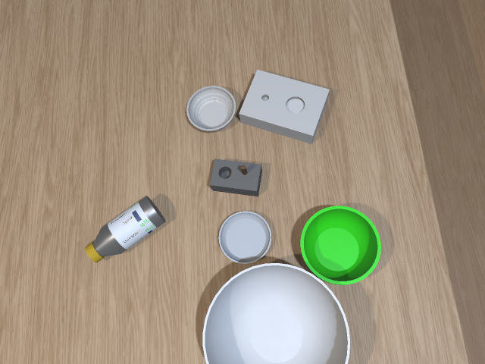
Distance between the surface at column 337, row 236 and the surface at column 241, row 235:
14.6 centimeters
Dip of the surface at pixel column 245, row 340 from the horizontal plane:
18 deg
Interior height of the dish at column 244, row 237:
1.1 centimeters
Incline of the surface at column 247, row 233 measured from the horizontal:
0 deg
